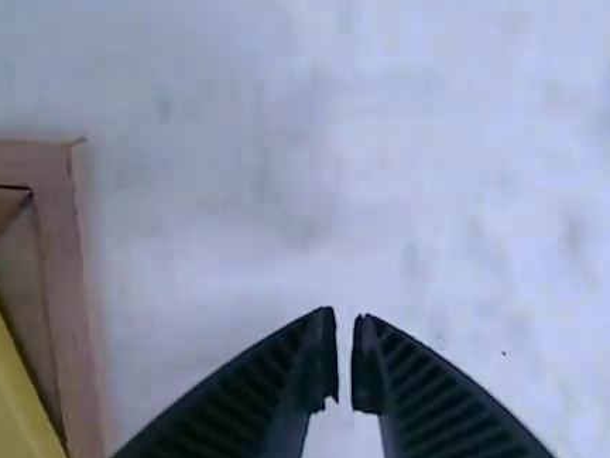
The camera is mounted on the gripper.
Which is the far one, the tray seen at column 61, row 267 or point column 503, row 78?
tray seen at column 61, row 267
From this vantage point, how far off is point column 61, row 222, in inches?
5.9
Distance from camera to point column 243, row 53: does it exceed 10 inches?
no
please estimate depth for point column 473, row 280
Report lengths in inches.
5.8
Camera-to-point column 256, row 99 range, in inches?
5.5
